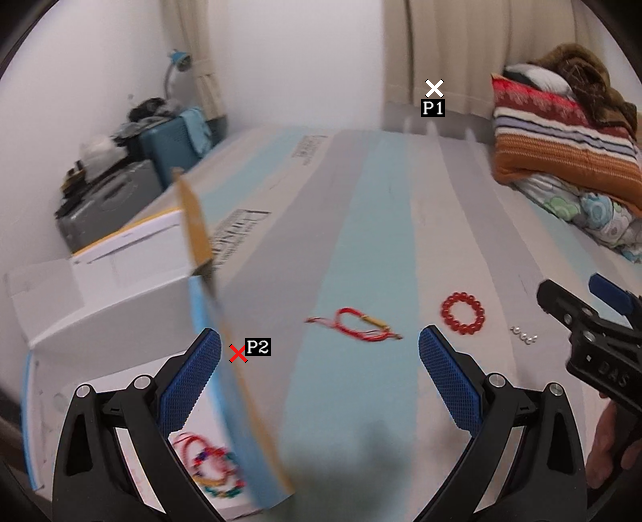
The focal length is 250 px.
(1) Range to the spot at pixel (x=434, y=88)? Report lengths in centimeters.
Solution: 75.3 cm
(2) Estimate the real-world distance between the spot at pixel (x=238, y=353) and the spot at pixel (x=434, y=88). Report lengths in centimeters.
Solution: 113.0 cm
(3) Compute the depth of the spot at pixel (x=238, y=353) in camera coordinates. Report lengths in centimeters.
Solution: 30.3 cm
